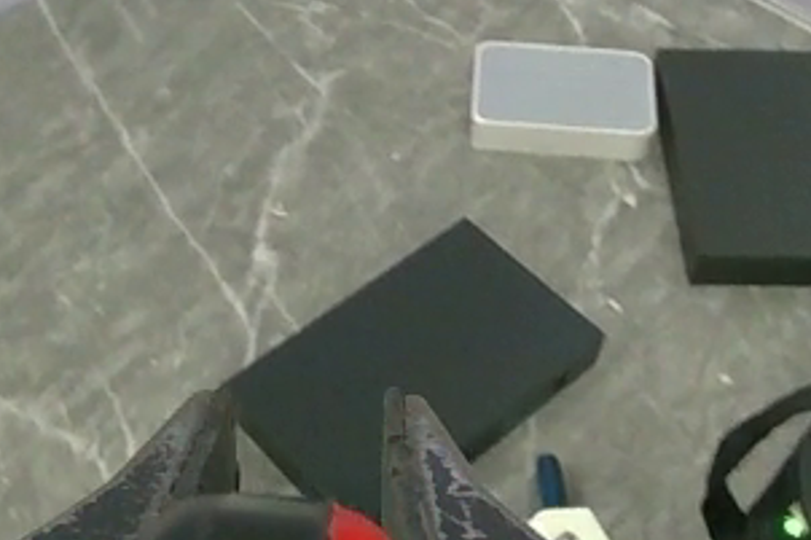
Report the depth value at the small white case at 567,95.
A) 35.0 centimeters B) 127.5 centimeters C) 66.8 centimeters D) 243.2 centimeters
C
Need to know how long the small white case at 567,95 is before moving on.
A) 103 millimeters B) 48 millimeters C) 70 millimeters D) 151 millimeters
A
